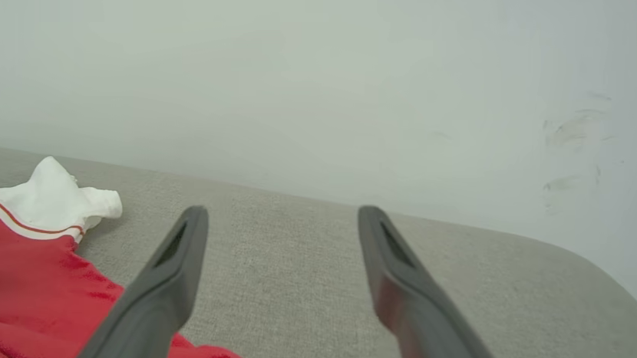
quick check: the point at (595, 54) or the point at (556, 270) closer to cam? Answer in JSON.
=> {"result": "point at (556, 270)"}
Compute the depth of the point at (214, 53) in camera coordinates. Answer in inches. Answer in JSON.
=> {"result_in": 23.5}
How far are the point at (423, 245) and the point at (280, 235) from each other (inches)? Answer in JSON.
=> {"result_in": 6.3}
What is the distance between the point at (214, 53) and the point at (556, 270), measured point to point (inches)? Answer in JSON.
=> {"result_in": 21.8}
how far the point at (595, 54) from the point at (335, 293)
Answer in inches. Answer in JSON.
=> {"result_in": 21.5}
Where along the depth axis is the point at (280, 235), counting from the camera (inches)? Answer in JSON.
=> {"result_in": 14.8}
